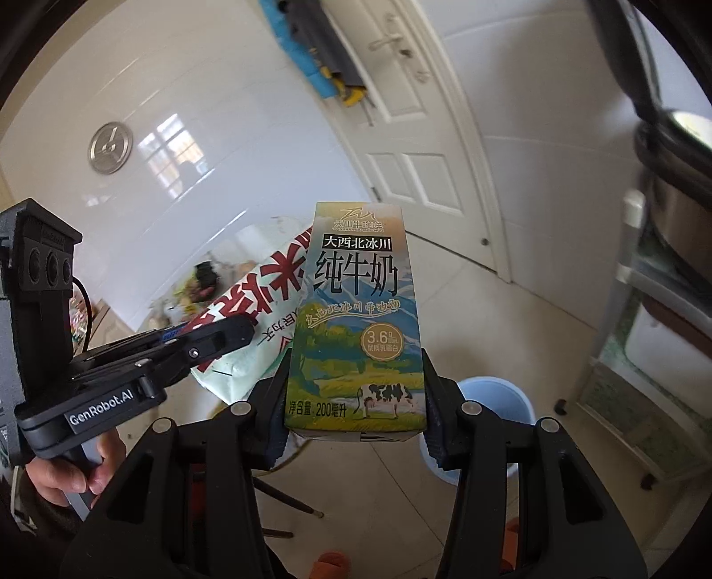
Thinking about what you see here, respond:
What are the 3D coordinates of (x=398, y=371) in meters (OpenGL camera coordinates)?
(0.014, -0.026, -0.082)

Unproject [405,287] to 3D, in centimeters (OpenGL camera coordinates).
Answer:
(1.9, 0.1, -10.2)

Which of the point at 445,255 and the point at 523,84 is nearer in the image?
the point at 523,84

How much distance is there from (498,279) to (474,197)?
1.209 feet

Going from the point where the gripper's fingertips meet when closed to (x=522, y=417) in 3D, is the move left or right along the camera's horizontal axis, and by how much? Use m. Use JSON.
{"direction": "right", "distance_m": 0.355}

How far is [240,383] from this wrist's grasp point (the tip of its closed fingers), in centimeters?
7.4

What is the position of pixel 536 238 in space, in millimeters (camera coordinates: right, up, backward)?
(558, 155, -702)

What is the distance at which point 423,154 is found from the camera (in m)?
0.918

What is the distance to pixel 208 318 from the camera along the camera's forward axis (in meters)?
0.137

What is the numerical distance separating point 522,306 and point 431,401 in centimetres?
99.8

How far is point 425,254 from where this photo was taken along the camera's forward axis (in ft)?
4.446

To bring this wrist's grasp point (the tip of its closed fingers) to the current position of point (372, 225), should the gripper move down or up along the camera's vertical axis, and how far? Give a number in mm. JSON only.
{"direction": "up", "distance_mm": 65}

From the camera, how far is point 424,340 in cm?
100.2

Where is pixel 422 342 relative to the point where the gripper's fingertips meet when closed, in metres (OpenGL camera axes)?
(0.256, -0.164, -0.871)

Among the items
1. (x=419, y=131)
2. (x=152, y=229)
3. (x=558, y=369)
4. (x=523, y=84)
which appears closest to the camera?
(x=523, y=84)

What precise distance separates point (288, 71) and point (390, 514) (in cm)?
196.7

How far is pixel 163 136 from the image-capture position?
1.011 metres

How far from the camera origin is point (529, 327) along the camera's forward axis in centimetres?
81.1

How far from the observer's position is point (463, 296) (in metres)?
1.055

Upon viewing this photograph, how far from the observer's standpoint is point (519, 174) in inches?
23.62

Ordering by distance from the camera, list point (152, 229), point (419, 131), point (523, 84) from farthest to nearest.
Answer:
point (152, 229) → point (419, 131) → point (523, 84)

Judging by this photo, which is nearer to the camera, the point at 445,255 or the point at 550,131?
the point at 550,131

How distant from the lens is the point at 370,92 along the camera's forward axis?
33.76 inches

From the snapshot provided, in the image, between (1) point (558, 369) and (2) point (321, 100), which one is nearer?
(1) point (558, 369)

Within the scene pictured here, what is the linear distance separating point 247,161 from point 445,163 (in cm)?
100.9

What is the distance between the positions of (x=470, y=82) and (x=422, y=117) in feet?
0.895

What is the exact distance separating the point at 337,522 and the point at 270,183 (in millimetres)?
1549
